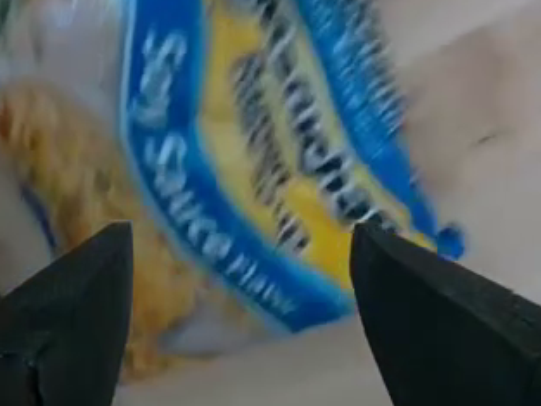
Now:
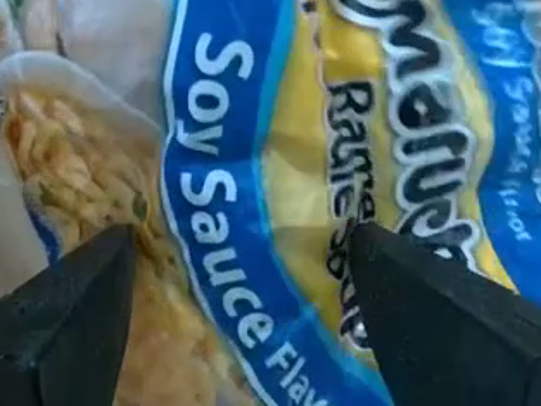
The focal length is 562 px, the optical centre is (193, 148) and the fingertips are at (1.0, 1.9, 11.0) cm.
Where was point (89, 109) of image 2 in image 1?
[64, 107]
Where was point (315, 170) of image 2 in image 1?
[234, 125]
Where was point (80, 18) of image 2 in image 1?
[53, 37]
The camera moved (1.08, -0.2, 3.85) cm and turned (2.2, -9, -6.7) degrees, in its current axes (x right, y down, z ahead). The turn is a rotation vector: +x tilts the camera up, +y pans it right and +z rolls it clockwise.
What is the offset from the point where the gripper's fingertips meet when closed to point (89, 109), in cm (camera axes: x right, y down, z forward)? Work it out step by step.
Match in image 1: (64, 107)
Lens distortion: small
Without the rotation = (64, 107) rotated by (-2.2, 9, 6.7) degrees = (159, 120)
Shift in x = 159 − 89 = 70 px
Pixels from centre = 159 − 193 = -34 px
Depth = (focal length × move right − pixels from centre × move ahead) / shift = (562 × 1.08 − (-34) × 3.85) / 70 = (606.96 − (-130.9)) / 70 = 737.86 / 70 = 10.5 cm
Right of the camera = (x − centre x) × depth / focal length = (89 − 193) × 10.5 / 562 = -1.9 cm
Down from the camera = (y − centre y) × depth / focal length = (109 − 148) × 10.5 / 562 = -0.7 cm
Offset = (right, down, depth) − fingertips = (-1.9, -0.7, 10.5) − (1.0, 1.9, 11.0) = (-2.9, -2.6, -0.5) cm
Would the fingertips close on that exact spot? no
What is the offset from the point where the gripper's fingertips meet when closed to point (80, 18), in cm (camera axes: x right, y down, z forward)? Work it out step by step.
Match in image 1: (53, 37)
Lens distortion: small
Without the rotation = (53, 37) rotated by (-2.2, 9, 6.7) degrees = (157, 52)
Shift in x = 157 − 80 = 77 px
Pixels from centre = 157 − 193 = -36 px
Depth = (focal length × move right − pixels from centre × move ahead) / shift = (562 × 1.08 − (-36) × 3.85) / 77 = (606.96 − (-138.6)) / 77 = 745.56 / 77 = 9.7 cm
Right of the camera = (x − centre x) × depth / focal length = (80 − 193) × 9.7 / 562 = -2.0 cm
Down from the camera = (y − centre y) × depth / focal length = (18 − 148) × 9.7 / 562 = -2.2 cm
Offset = (right, down, depth) − fingertips = (-2.0, -2.2, 9.7) − (1.0, 1.9, 11.0) = (-3.0, -4.1, -1.3) cm
Would the fingertips close on that exact spot? no
